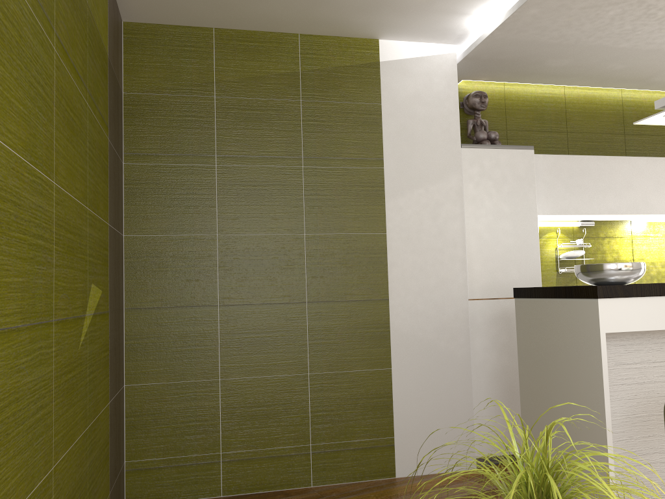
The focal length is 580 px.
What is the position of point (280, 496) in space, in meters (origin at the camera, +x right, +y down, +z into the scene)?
(-0.30, 1.39, 3.25)

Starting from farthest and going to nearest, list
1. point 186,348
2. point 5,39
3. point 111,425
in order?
point 186,348 → point 111,425 → point 5,39

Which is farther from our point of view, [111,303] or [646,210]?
[646,210]

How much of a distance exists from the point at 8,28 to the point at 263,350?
7.73 ft

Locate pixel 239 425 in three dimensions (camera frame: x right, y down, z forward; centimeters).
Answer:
(-54, 102, 333)

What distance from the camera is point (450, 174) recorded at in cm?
375

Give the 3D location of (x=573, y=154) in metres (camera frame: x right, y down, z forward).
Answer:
(1.89, -0.74, 4.50)

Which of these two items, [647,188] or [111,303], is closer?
[111,303]

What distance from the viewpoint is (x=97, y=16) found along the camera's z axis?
251cm

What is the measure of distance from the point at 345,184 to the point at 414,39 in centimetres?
106

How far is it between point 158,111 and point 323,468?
7.60 feet

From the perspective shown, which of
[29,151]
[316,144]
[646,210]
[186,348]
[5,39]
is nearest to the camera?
[5,39]

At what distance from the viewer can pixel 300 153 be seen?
11.6ft

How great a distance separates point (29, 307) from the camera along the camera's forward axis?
57.7 inches

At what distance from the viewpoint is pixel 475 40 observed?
3770 mm

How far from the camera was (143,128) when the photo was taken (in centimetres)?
334

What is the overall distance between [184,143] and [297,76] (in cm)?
81

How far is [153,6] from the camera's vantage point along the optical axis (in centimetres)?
320

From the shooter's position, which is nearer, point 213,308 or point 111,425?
point 111,425

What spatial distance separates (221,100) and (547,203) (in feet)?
7.60

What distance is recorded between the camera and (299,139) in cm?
354

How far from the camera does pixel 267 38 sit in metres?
3.54

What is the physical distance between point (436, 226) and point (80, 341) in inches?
91.0
